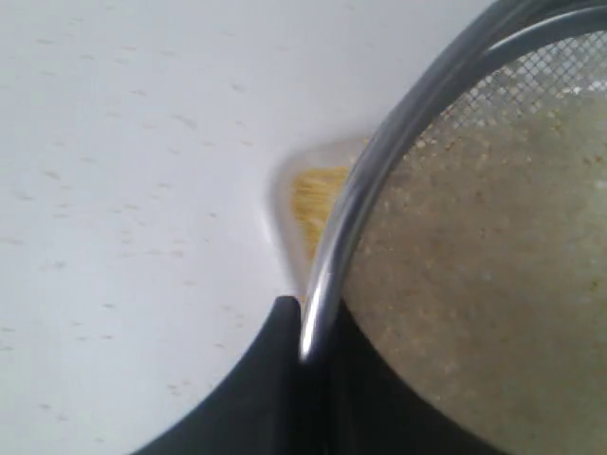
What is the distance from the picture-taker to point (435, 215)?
0.13m

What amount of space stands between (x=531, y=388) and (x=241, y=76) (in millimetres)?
168

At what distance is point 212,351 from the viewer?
0.21m

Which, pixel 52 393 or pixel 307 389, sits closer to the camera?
pixel 307 389

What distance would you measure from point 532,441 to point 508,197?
2.88 inches

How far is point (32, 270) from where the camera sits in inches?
8.02

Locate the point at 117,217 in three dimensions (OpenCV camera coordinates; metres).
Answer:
(-0.082, 0.005, 0.209)

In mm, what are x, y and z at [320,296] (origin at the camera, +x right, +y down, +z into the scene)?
(4, 18, 93)

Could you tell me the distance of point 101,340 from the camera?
0.21m

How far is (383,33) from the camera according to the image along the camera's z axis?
0.739 feet

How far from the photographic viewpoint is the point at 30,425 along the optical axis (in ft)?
0.66

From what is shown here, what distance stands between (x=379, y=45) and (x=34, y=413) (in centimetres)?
22.6

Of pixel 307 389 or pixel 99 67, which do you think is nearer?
pixel 307 389

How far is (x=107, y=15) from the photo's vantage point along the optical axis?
20.9 centimetres

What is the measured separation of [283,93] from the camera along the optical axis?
0.22 meters

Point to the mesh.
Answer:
(474,257)

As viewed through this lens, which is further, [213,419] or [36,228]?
[36,228]

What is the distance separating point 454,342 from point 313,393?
0.06m
